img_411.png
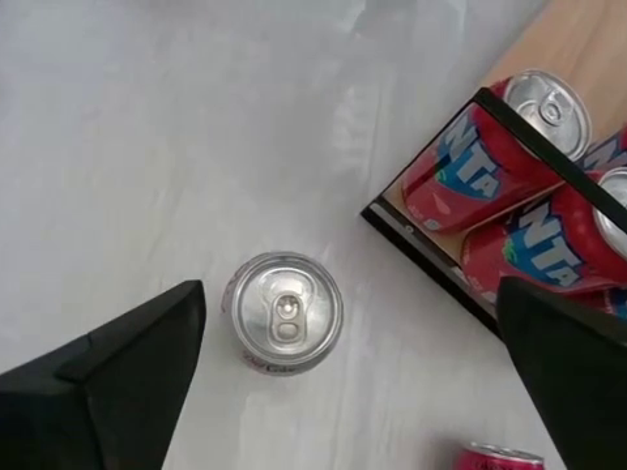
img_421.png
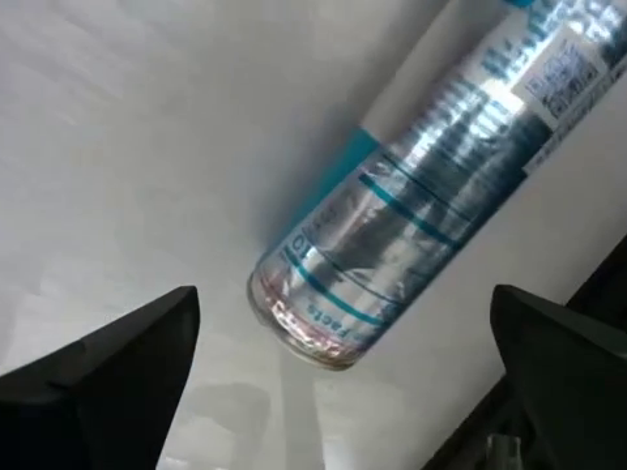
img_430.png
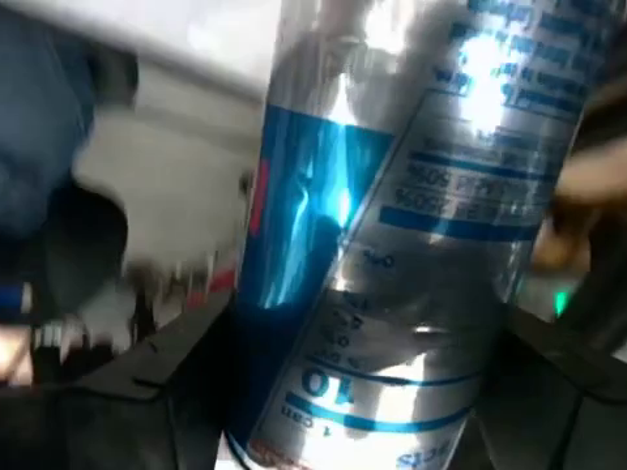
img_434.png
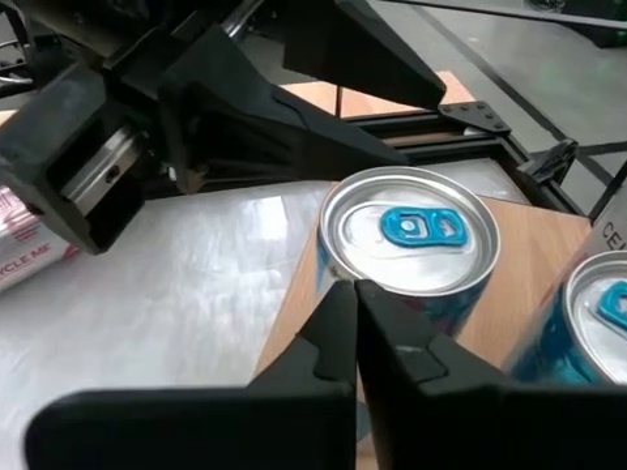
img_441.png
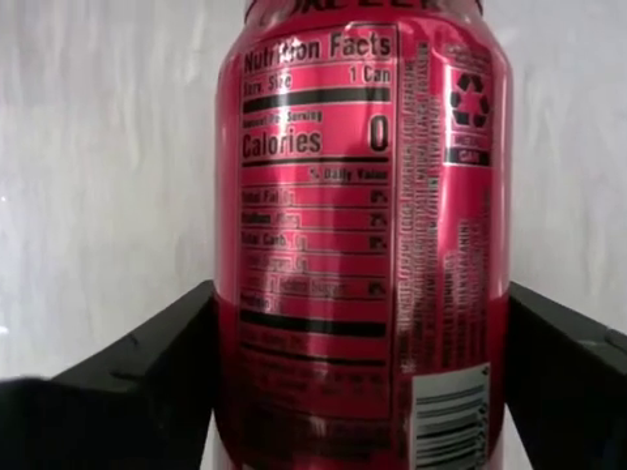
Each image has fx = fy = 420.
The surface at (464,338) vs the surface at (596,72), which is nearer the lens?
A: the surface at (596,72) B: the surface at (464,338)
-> B
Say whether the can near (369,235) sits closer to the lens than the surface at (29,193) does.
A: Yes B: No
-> A
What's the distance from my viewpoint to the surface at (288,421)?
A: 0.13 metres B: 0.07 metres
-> B
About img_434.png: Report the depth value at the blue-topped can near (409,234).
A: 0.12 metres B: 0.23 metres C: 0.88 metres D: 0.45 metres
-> A
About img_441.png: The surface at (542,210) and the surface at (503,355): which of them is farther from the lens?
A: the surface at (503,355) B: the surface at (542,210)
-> B
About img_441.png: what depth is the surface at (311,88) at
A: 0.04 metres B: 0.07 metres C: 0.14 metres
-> B
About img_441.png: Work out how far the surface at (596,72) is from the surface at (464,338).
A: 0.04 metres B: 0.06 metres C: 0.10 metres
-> C
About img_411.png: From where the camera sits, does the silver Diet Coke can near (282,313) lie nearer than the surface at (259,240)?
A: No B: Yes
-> B
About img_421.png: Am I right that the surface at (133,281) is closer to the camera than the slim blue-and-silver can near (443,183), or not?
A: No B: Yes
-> A
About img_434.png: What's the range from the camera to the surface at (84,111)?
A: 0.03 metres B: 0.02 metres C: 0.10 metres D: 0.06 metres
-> C
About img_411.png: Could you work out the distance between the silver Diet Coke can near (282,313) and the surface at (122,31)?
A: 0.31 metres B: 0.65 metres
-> A
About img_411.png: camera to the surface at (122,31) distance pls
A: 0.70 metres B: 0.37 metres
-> B
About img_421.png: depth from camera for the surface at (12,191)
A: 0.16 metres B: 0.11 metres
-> A
